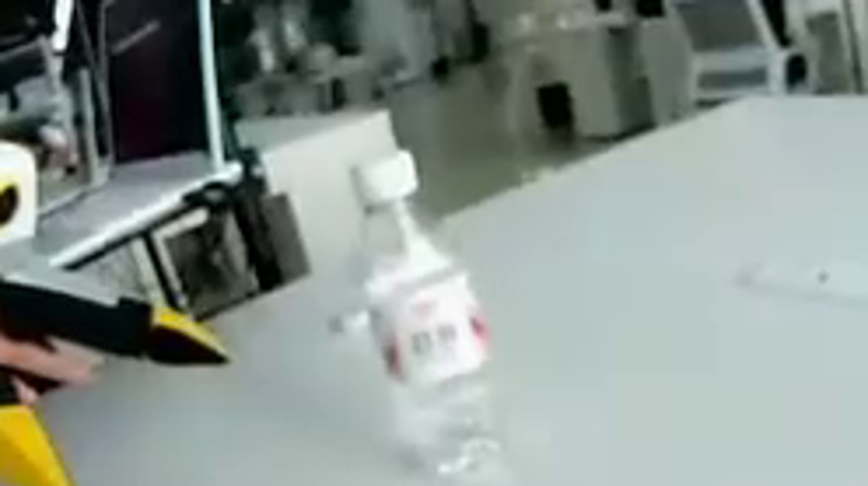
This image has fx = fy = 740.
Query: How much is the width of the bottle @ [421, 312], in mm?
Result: 54 millimeters
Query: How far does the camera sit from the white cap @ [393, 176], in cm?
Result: 35.8 centimeters
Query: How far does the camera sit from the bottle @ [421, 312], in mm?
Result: 362 millimeters
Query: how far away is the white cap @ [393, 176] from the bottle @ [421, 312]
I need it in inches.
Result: 2.7 inches
